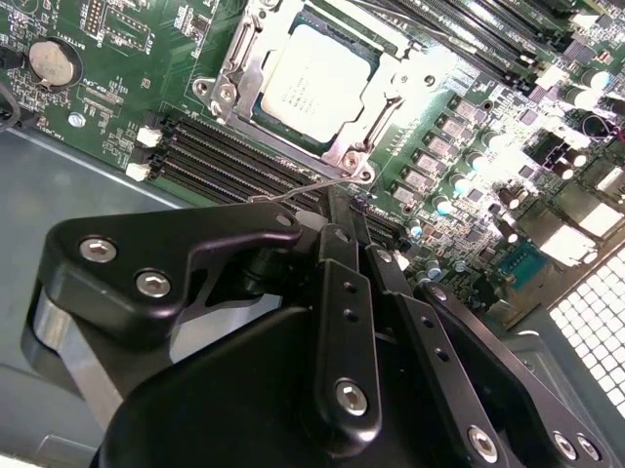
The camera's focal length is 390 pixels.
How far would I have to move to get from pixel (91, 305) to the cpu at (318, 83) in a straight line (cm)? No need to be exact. 14
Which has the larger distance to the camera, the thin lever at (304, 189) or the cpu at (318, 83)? thin lever
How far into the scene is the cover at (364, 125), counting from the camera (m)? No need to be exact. 0.19
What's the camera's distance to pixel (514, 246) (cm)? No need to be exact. 23
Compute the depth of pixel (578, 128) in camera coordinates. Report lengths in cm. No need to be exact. 19
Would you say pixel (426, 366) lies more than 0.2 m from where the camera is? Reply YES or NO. NO
